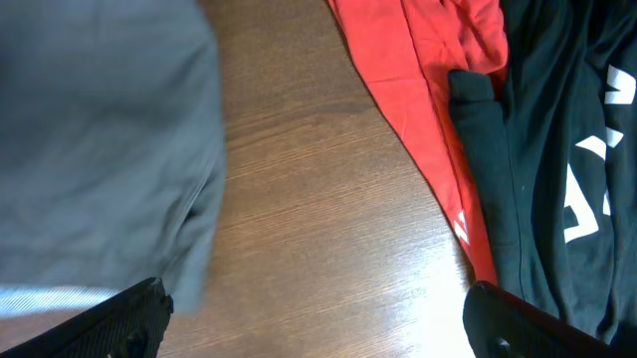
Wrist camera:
<question>Find out if the point at (x=391, y=189) is farther than 7 inches from the camera
A) Yes
B) No</question>
<answer>A)</answer>
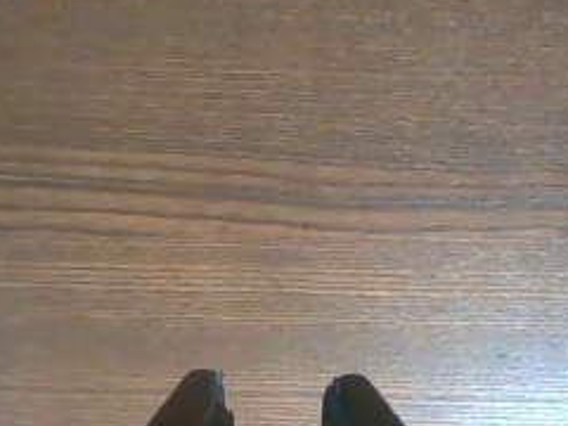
<question>Find out if the point at (x=443, y=341) is farther than 6.4 inches from the camera
A) No
B) Yes</question>
<answer>B)</answer>
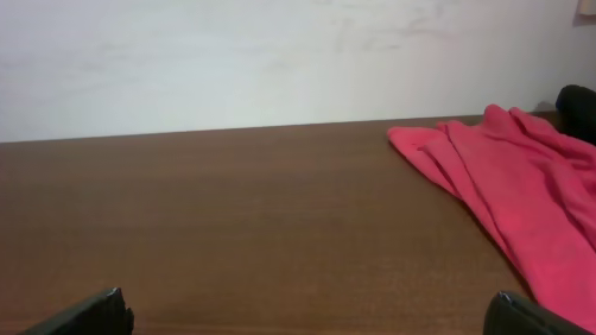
<question>Find out if the point at (x=322, y=166) is farther than 8.2 inches from the camera
A) Yes
B) No</question>
<answer>A)</answer>
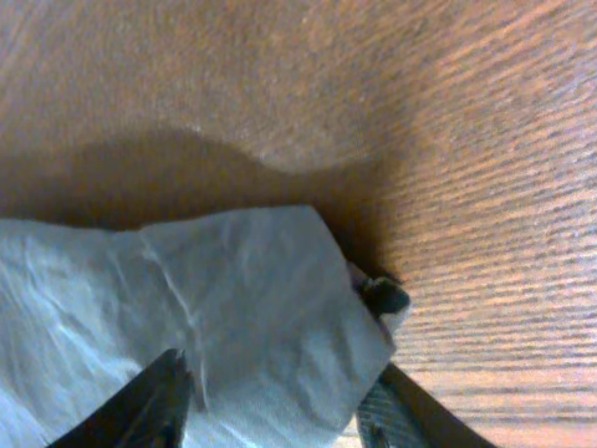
<question>Find out if the point at (x=309, y=105) is farther than 2.5 inches from the camera
A) Yes
B) No</question>
<answer>A)</answer>
